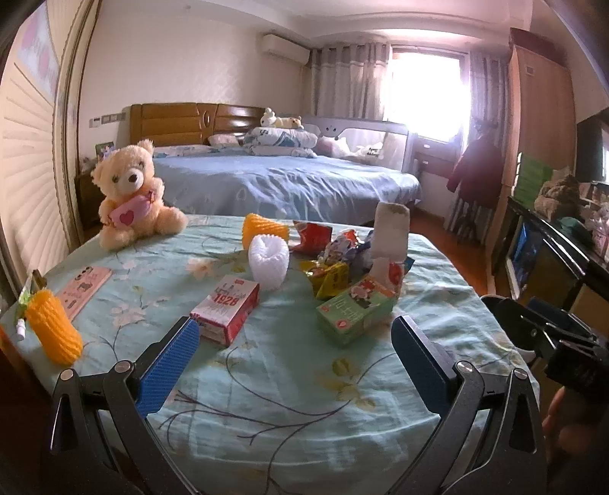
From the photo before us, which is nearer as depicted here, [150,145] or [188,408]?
[188,408]

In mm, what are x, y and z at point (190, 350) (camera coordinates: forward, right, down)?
(95, -48, 46)

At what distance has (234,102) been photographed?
2.432 m

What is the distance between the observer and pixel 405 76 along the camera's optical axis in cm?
214.2

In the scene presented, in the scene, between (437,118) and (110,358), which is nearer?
(110,358)

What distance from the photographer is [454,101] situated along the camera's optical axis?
6.092ft

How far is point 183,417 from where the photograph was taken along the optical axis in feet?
0.478

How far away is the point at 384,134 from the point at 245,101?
1793mm

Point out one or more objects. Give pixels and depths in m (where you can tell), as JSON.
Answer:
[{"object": "bench", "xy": [289, 411], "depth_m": 0.169}, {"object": "orange foam net", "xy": [53, 327]}, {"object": "cream plush teddy bear", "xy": [131, 192], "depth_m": 0.355}, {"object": "tall white foam block", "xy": [389, 232], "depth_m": 0.292}, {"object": "bright curtained window", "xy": [426, 91]}, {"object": "white foam fruit net", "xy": [268, 261]}]

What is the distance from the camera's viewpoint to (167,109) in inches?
72.38

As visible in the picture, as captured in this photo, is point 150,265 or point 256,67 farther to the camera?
point 256,67

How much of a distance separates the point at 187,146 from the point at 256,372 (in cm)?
238.0

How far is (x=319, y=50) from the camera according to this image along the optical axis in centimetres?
262.0

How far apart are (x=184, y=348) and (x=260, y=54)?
11.556ft

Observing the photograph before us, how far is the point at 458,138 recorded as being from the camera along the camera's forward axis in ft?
6.414

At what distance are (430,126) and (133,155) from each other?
9.889 ft

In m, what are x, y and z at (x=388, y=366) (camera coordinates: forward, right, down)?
(0.213, 0.101, 0.123)

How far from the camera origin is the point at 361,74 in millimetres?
2381
